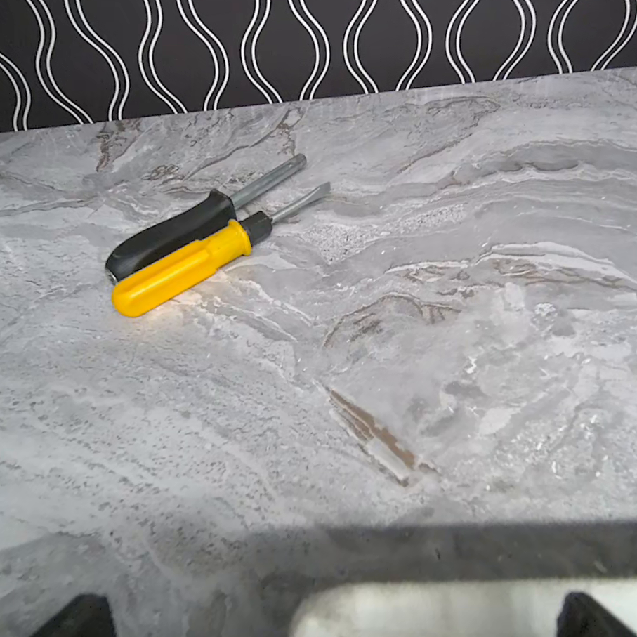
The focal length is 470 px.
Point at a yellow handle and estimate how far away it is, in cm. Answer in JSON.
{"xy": [168, 277], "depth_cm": 23.6}
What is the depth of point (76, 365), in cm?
22.0
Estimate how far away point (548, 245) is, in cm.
24.8
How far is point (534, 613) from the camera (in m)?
0.14
